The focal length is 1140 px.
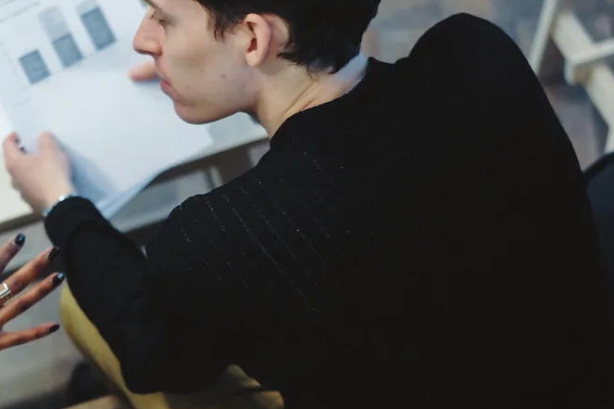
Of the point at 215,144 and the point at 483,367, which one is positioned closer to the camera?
the point at 483,367

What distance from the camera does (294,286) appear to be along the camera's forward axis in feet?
4.01

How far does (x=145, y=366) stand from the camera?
143cm

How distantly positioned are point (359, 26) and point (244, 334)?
0.41 m

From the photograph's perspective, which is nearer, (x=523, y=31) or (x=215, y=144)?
(x=215, y=144)

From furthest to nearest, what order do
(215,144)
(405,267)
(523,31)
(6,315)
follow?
(523,31), (215,144), (6,315), (405,267)

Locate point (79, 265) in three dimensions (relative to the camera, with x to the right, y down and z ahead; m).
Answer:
(-0.31, 0.08, 1.52)

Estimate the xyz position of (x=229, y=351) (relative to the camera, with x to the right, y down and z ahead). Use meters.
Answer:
(-0.09, 0.17, 1.31)

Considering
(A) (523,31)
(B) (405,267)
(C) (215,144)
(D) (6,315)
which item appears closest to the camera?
(B) (405,267)

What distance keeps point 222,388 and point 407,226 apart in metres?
0.53

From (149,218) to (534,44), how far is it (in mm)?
963

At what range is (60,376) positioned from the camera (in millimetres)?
2230

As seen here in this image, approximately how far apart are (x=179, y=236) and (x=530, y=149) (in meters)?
0.40

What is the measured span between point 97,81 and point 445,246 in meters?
0.76

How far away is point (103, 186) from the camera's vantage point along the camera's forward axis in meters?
1.71

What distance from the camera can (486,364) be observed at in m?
1.27

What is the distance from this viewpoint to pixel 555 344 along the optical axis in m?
1.31

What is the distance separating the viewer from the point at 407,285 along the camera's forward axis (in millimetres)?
1222

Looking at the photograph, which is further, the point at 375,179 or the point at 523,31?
the point at 523,31

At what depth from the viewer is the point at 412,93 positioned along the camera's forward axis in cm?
131

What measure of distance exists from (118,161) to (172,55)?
13.7 inches

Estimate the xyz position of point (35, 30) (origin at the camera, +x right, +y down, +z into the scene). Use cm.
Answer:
(-42, -27, 177)

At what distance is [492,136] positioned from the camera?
1.29 metres
